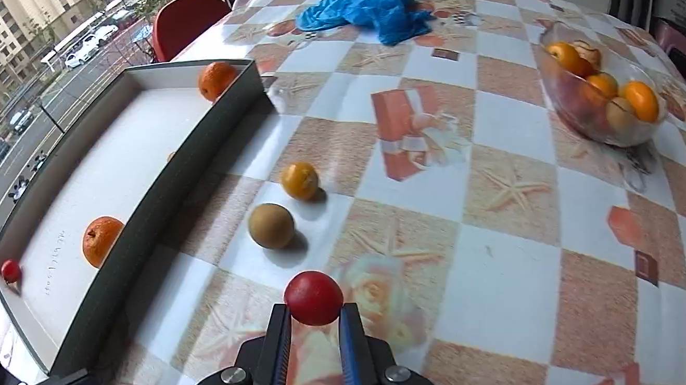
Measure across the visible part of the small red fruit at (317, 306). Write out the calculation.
Actual span ≈ 2.2 cm
Opposite edges: (301, 273), (327, 324)
Apparent span = sqrt((327 - 301)^2 + (324 - 273)^2) = 57 px
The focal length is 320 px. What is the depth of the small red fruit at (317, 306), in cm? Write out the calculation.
Depth = focal length * actual span / apparent span = 320 * 2.2 / 57 = 12.4 cm
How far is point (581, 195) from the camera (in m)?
0.149
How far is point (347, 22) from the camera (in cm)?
31.0
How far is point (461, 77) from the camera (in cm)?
22.4
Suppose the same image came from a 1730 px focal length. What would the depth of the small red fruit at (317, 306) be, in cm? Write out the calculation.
Depth = focal length * actual span / apparent span = 1730 * 2.2 / 57 = 66.8 cm
